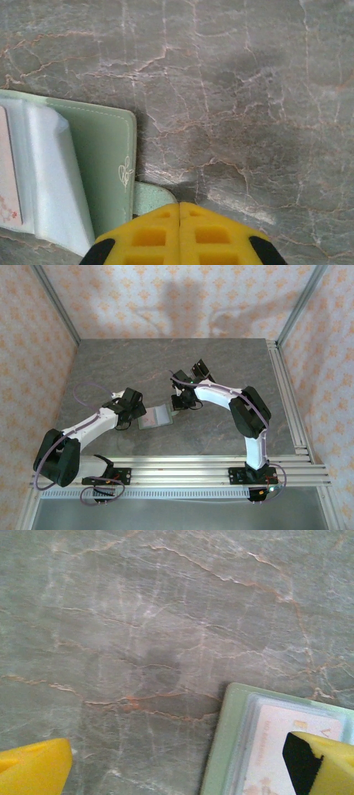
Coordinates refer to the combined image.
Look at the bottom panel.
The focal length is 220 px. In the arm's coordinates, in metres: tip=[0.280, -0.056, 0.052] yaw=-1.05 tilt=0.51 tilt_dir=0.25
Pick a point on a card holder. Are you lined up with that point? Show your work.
Card holder: pixel (229, 751)
Where the gripper would land: (167, 721)
Gap right in the image ≈ 0.040 m
Gap up in the image ≈ -0.021 m
Image right, in the arm's axes = (cos(yaw), sin(yaw)) = (cos(-1.05), sin(-1.05)) = (0.498, -0.867)
Image up, in the arm's axes = (-sin(yaw), cos(yaw)) = (0.867, 0.498)
Move = gap right · image right + gap up · image up = 0.040 · (0.498, -0.867) + (-0.021) · (0.867, 0.498) = (0.002, -0.045) m
Target = tip + move = (0.280, -0.056) + (0.002, -0.045) = (0.282, -0.101) m
Distance to move = √(0.002² + (-0.045)²) = 0.045 m
Lined up (within 0.02 m)? 0.045 ≥ 0.02, so no
